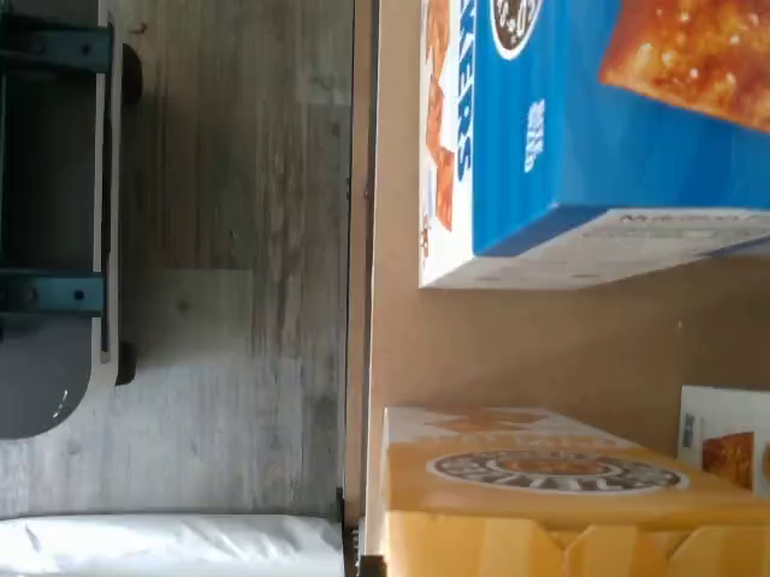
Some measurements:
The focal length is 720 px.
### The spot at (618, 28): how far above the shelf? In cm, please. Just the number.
21.2

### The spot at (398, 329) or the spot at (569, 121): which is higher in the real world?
spot at (569, 121)

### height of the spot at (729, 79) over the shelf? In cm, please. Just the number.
21.5

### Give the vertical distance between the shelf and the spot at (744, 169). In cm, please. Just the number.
21.4

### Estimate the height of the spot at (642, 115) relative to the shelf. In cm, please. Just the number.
21.2

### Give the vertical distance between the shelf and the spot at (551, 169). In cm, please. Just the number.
20.4

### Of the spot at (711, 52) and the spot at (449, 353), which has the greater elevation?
spot at (711, 52)

